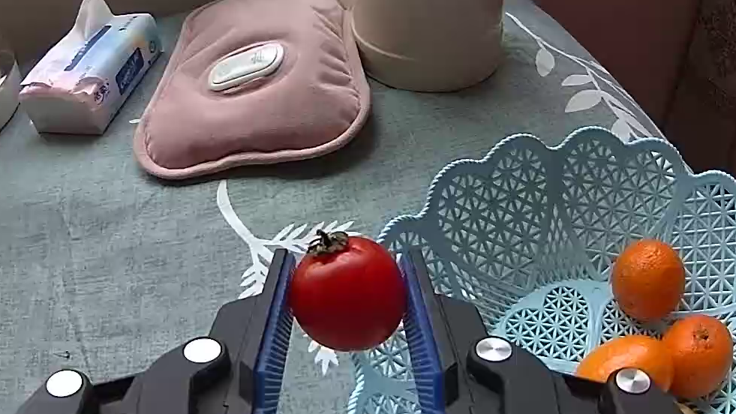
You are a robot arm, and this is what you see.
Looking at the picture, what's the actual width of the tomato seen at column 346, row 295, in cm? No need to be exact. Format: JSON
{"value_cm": 3}
